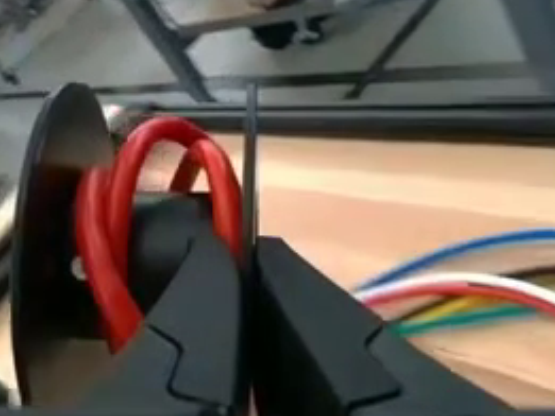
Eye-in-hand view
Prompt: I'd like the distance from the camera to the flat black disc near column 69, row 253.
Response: 4.7 in

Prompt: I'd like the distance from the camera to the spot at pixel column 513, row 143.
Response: 16.4 in

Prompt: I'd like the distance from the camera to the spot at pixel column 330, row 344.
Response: 2.9 in

